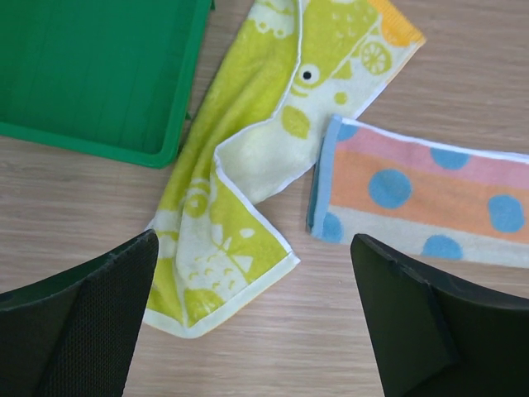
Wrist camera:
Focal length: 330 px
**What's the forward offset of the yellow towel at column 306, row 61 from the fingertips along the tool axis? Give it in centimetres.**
26

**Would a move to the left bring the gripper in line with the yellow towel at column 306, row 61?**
nope

